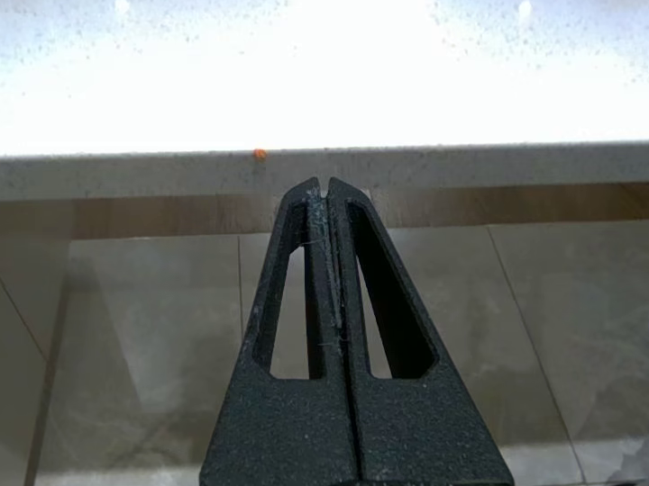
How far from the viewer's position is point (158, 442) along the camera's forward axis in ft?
3.468

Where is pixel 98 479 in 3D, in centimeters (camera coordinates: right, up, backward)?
(-39.7, -41.4, -100.6)

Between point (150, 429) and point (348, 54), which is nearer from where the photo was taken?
point (348, 54)

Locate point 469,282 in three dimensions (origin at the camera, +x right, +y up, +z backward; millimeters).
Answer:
(321, -87, -1365)

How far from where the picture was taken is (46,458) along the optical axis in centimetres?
101.9

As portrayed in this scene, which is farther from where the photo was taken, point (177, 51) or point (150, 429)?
point (150, 429)

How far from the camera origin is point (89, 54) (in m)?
0.379

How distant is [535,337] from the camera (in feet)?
4.249

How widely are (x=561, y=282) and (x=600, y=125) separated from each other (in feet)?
3.556

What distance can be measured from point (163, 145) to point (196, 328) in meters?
0.928

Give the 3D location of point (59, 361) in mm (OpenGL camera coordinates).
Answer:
(-529, -236, -1133)

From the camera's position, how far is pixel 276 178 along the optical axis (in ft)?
1.161

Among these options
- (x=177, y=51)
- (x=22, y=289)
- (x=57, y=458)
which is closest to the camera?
(x=177, y=51)

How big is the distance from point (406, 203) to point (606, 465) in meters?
0.699

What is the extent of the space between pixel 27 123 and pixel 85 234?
42.27 inches

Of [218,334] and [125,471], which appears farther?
[218,334]

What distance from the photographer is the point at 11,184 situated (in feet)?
1.080

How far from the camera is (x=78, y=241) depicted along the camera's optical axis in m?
1.314

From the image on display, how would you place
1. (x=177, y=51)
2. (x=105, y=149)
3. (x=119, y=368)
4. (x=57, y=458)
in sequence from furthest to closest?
(x=119, y=368) > (x=57, y=458) > (x=177, y=51) > (x=105, y=149)

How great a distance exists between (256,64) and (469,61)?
14.8 centimetres

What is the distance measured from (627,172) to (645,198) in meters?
1.352

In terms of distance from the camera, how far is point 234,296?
4.164 ft

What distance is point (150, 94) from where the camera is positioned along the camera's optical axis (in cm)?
35.9
